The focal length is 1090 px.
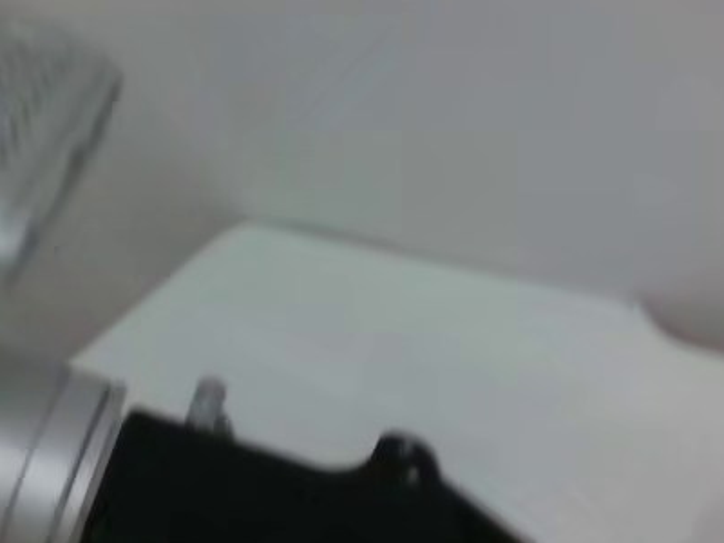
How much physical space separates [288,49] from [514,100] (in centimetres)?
15.0

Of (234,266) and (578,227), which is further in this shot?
(234,266)

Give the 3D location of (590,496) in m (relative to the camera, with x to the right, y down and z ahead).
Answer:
(0.098, 0.097, 0.488)

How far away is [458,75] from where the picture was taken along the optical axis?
0.537m

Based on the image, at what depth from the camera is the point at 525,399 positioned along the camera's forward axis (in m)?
0.553

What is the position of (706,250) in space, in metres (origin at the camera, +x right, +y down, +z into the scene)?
(0.158, -0.010, 0.517)

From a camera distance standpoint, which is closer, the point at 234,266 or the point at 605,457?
the point at 605,457

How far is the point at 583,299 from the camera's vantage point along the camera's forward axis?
0.595 meters

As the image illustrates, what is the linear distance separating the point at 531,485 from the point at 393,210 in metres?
0.213

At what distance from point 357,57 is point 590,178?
0.455 ft

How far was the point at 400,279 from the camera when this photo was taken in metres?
0.682

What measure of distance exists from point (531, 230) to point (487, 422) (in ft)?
0.356

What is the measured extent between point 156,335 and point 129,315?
5.0 centimetres

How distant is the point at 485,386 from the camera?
0.573 m

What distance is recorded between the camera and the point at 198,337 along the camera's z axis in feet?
2.395

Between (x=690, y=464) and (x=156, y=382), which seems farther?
(x=156, y=382)

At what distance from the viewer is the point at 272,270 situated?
75.9 cm

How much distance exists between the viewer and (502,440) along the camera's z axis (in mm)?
537

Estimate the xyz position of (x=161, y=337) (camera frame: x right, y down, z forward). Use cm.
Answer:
(-13.8, 4.6, 75.1)

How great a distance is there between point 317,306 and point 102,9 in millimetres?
238

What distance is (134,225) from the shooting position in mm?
896
